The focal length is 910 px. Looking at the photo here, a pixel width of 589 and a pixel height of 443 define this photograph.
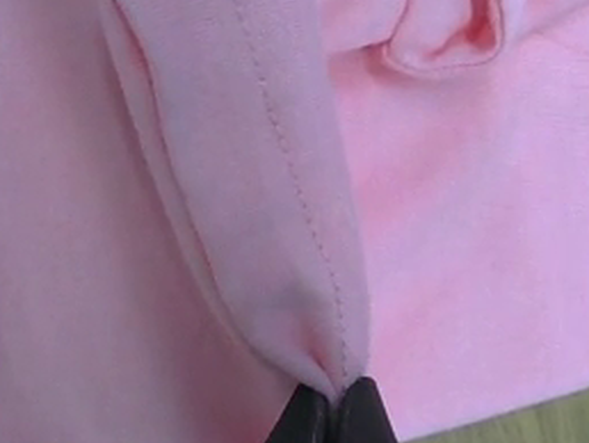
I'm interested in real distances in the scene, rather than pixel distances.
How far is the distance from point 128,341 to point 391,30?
74mm

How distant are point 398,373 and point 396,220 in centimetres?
3.4

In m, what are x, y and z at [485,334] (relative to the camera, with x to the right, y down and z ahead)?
(0.042, 0.025, 0.196)

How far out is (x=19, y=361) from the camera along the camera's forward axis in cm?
16.6

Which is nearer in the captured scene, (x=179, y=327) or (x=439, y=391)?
(x=179, y=327)

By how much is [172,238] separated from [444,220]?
0.184 ft

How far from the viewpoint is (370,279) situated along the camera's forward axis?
183mm

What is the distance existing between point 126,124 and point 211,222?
0.025 meters

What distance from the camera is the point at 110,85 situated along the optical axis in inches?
6.38

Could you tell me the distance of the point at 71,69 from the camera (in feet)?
0.527

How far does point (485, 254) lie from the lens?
0.192 meters

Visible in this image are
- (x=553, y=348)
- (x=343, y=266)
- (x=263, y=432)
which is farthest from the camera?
(x=553, y=348)

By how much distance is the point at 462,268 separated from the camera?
190mm

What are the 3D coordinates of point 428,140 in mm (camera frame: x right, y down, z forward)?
(27, -16, 180)

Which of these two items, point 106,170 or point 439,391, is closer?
point 106,170

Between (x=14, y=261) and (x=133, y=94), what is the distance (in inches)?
1.50

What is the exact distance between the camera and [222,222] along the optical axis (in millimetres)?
153

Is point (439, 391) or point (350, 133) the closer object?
point (350, 133)

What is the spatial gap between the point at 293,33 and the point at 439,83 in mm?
42

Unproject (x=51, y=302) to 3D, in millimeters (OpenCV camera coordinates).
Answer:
(-43, 15, 166)

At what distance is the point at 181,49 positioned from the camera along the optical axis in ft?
0.474

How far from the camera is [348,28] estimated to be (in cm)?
16.1

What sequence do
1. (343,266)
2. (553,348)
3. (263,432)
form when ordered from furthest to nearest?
(553,348), (263,432), (343,266)
